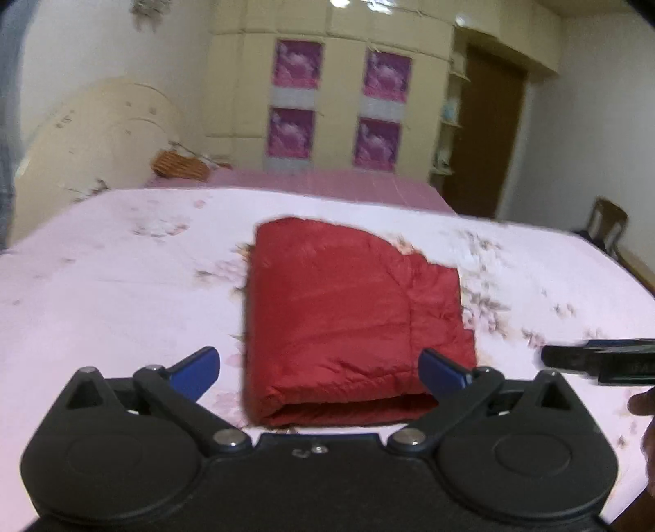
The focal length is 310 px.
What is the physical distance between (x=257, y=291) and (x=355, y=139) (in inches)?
96.14

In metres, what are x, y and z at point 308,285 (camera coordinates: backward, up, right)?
(-0.321, -0.008, -0.013)

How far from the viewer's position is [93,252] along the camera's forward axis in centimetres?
44.6

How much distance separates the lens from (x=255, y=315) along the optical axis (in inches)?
12.16

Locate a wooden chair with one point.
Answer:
[606, 225]

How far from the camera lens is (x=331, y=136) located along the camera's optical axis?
242.5 cm

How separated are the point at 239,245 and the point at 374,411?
37.3 cm

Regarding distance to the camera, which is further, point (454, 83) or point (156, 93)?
point (454, 83)

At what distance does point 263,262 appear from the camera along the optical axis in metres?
0.38

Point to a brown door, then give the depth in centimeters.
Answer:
(487, 135), 275.1 centimeters

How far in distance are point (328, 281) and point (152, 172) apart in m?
1.75

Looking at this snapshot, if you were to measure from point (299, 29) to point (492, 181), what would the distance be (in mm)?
2614

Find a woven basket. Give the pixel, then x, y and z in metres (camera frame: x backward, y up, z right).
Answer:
[180, 168], at (-1.679, 0.675, -0.865)

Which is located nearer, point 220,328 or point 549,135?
point 220,328

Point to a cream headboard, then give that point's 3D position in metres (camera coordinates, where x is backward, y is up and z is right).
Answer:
(102, 143), at (-1.050, 0.615, -1.001)

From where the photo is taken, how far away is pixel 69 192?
0.89 meters

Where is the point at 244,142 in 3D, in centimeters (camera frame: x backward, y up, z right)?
(-242.0, 116.8, -65.7)

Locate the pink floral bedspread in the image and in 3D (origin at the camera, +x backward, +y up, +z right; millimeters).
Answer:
(123,295), at (-365, -25, -275)

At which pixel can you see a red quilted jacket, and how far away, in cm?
[348, 311], 28.5 cm

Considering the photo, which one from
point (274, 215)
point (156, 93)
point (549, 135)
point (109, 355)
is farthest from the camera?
point (549, 135)

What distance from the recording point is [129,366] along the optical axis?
0.27 metres

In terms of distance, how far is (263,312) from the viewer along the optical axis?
304 millimetres

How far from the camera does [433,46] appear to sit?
75.96 inches
